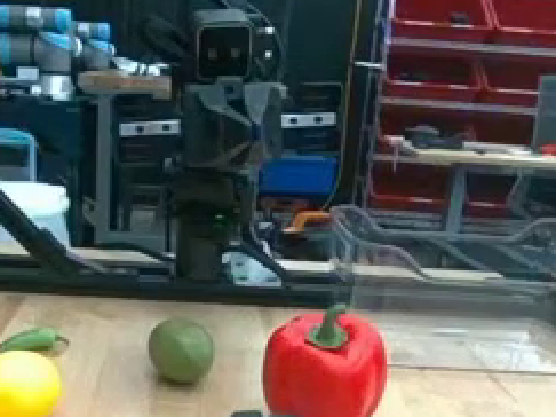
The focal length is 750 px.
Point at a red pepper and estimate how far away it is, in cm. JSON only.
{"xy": [323, 374], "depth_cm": 46.6}
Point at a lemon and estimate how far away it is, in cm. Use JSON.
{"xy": [14, 383], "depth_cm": 46.8}
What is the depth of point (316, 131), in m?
0.618
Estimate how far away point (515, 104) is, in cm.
381.4
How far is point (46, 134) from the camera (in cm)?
286.6
